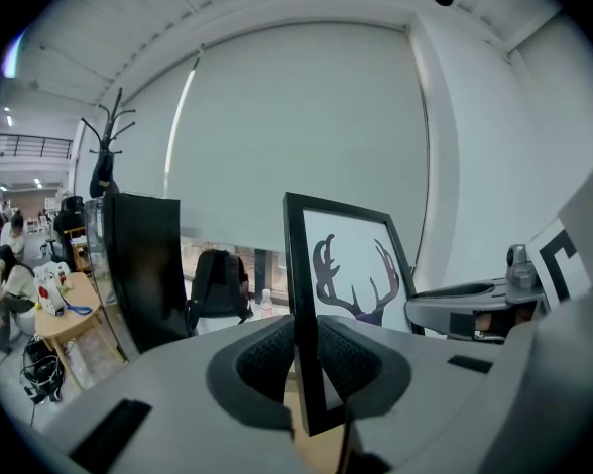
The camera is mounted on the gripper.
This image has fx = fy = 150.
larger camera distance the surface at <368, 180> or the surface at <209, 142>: the surface at <209, 142>
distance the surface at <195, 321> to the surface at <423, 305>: 0.949 m
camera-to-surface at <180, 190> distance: 0.929 m
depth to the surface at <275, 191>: 0.792 m
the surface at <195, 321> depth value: 0.670 m
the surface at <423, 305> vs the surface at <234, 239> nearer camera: the surface at <423, 305>
